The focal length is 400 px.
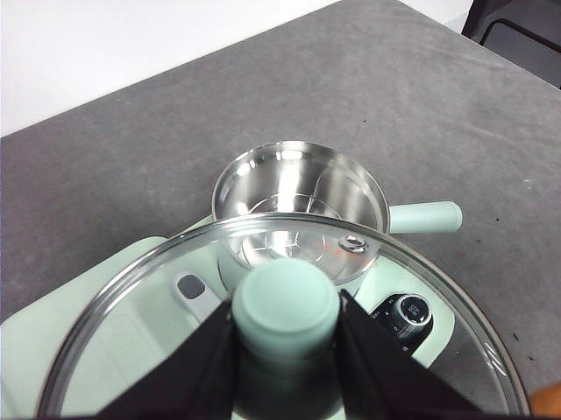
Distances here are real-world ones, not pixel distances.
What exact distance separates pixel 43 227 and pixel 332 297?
18.54 inches

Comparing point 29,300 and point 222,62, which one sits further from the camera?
point 222,62

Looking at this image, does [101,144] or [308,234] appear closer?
[308,234]

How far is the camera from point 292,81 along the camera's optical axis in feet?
2.240

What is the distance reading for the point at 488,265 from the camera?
19.67 inches

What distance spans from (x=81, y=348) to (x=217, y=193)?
20.7 centimetres

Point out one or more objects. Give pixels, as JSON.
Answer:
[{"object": "glass lid", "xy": [132, 351]}]

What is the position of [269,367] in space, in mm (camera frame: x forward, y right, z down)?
(101, -5, 40)

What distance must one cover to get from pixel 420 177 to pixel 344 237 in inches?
17.21

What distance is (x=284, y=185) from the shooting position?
1.313 ft

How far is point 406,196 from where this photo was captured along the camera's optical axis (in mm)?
555

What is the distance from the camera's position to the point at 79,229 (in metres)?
0.473

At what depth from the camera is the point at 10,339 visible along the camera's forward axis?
0.311m

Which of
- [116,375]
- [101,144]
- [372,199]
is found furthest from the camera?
[101,144]

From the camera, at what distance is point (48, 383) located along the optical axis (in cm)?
12.9

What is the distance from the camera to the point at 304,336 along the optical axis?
0.319 ft

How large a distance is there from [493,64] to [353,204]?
586 mm

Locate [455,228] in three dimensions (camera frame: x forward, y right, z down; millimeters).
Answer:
(391, 165, 18)
